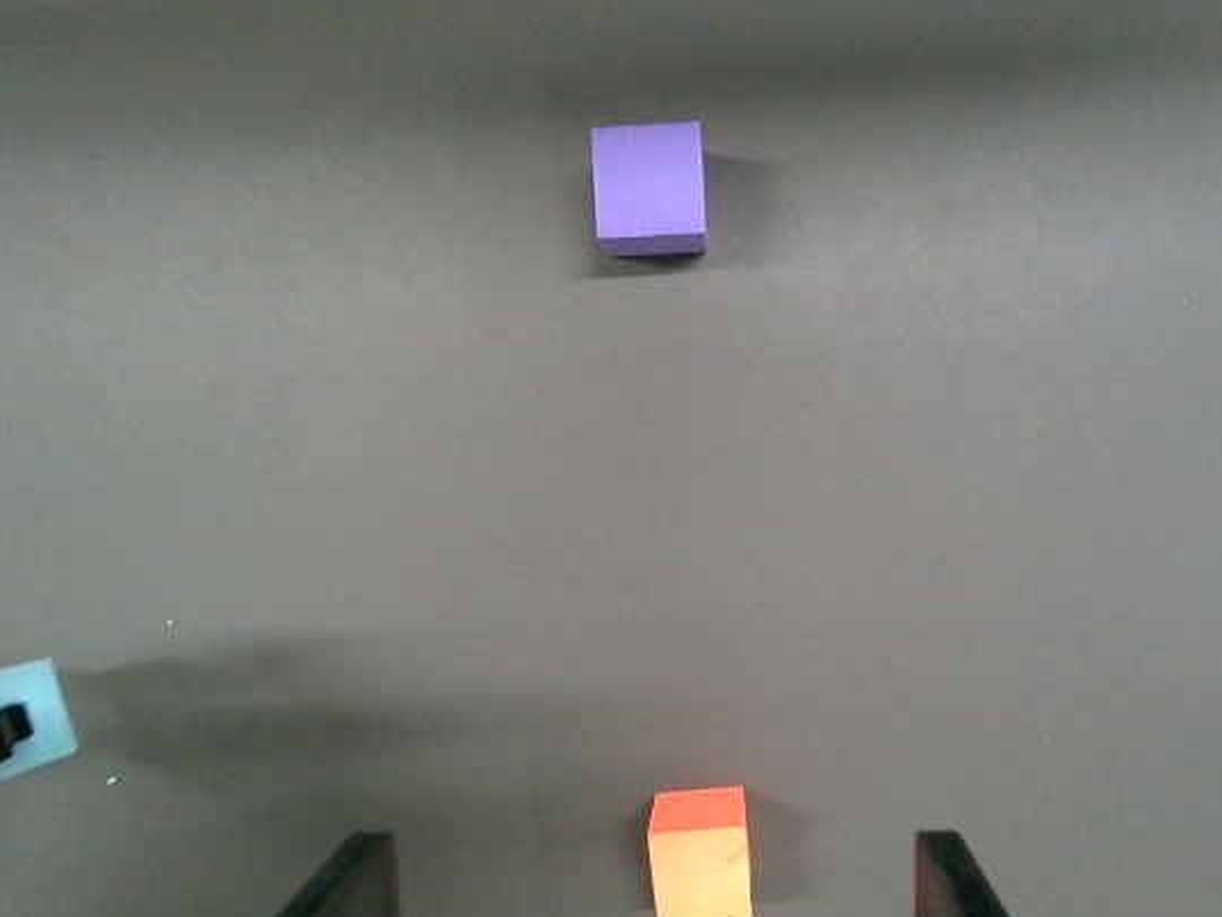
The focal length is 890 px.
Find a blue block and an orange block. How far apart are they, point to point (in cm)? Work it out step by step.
Blue block: pixel (49, 712), depth ≈ 54.8 cm
Orange block: pixel (701, 856), depth ≈ 55.2 cm
Gap across the image ≈ 41.9 cm
Depth gap = 55.2 - 54.8 = 0.4 cm
Total distance = sqrt(gap across the image^2 + depth gap^2) = sqrt(41.9^2 + 0.4^2) = 41.9 cm
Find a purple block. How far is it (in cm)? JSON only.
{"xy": [653, 185], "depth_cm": 48.9}
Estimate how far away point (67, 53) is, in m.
0.544
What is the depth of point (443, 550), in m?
0.579
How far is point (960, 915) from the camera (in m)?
0.121
